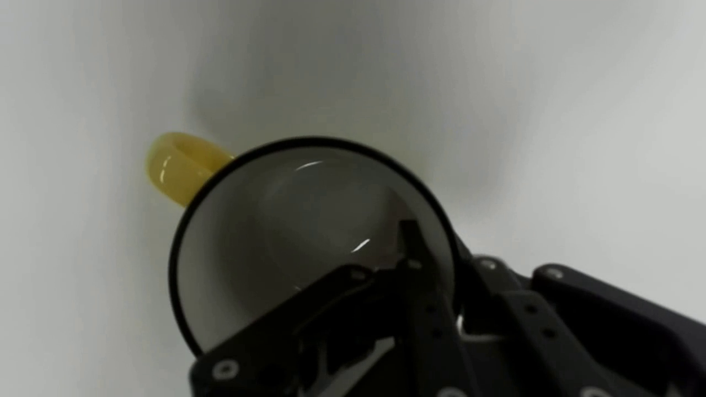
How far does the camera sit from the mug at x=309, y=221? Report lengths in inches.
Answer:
It's about 7.9in away.
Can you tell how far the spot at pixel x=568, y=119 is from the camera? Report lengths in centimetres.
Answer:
That's 20.0cm.
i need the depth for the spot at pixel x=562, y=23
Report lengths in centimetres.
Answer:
That's 19.1cm.
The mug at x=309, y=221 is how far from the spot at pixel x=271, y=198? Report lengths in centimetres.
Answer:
Best guess: 2.2cm.
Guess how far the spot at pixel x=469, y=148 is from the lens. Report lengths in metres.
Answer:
0.203m or so.
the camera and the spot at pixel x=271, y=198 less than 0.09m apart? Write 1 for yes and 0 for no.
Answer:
0
